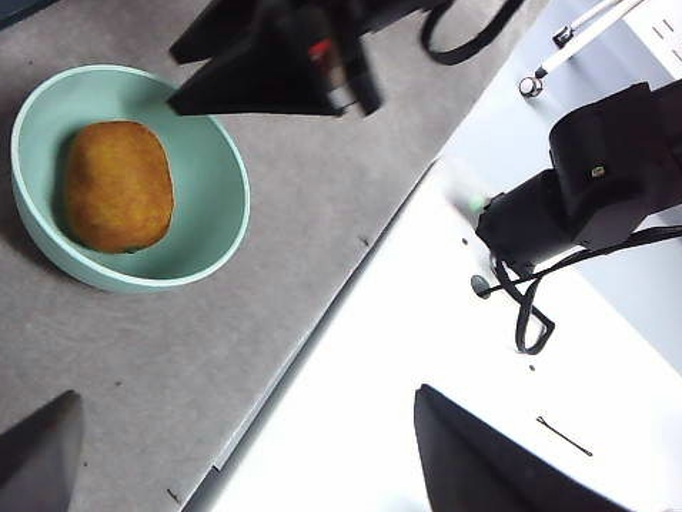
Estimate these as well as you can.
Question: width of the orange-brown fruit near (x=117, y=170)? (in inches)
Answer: 2.1

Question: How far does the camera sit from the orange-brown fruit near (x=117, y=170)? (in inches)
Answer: 12.5

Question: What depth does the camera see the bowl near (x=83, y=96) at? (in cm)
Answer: 32.9

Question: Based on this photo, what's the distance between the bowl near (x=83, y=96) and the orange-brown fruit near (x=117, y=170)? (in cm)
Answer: 4.5

